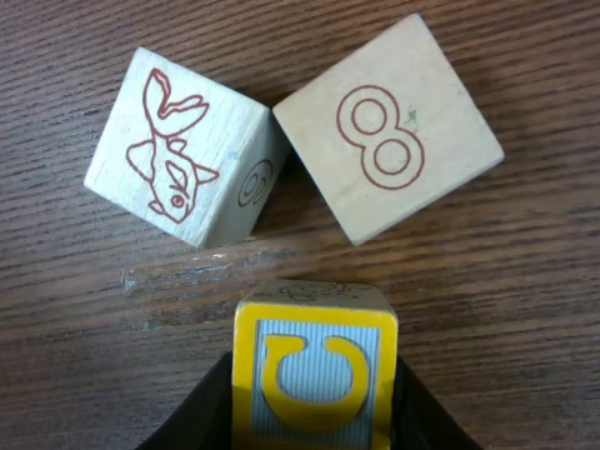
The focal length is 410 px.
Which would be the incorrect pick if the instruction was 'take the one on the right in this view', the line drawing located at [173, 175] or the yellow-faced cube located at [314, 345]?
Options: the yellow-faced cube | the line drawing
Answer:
the line drawing
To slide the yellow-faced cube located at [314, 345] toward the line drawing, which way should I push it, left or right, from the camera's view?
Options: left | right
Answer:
left
